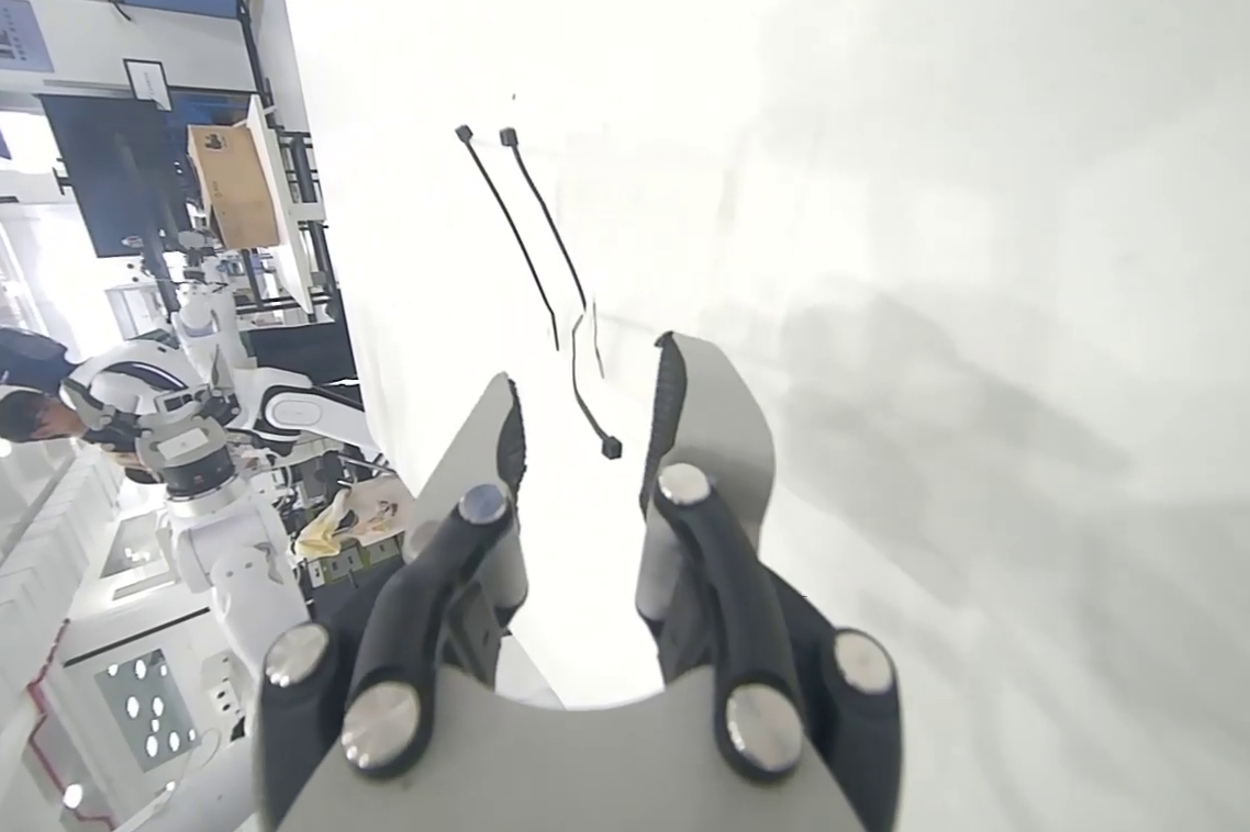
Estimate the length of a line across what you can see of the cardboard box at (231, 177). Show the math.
Real size: about 37.1 cm
Endpoints: (215, 126), (254, 247)
Apparent size = sqrt((254 - 215)^2 + (247 - 126)^2) = 127 px
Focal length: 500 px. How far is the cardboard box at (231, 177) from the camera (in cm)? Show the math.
Depth = focal length * real size / apparent size = 500 * 37.1 / 127 = 146.1 cm
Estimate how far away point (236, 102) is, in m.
4.124
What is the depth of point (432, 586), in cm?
7.4
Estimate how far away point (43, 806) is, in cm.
370.1
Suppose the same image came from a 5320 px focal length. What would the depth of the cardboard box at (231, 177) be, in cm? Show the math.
Depth = focal length * real size / apparent size = 5320 * 37.1 / 127 = 1554.1 cm
